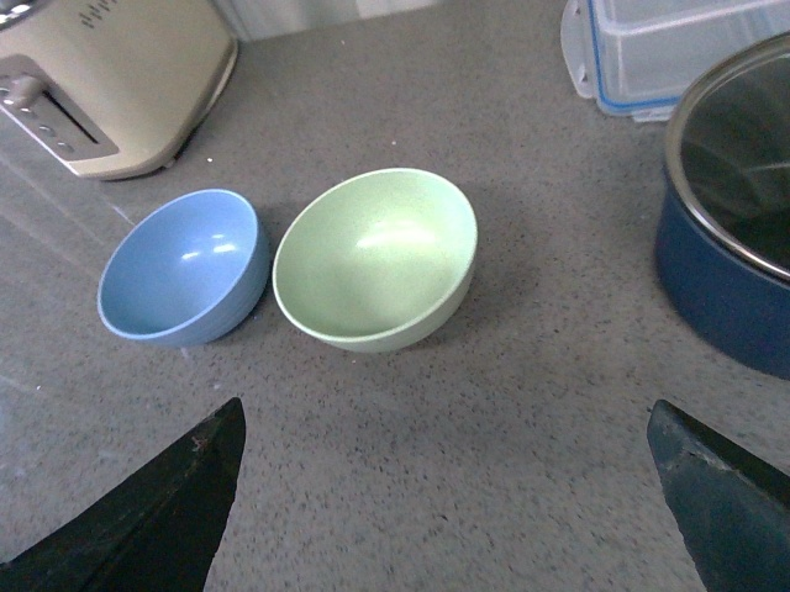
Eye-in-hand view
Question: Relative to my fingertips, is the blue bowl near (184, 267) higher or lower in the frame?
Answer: The blue bowl near (184, 267) is higher in the frame.

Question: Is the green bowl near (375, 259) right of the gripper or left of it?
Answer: Looks like left.

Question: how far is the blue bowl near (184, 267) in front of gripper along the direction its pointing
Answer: Around 0.286 m forward.

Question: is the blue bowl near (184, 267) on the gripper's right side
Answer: No

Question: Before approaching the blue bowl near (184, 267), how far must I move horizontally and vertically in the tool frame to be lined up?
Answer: You'd move 0.182 m left and 0.107 m down.

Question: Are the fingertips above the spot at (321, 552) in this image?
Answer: Yes.

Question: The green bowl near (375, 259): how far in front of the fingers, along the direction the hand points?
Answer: About 0.246 m, forward only.

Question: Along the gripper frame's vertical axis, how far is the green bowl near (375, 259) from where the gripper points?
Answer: Move 0.081 m down.

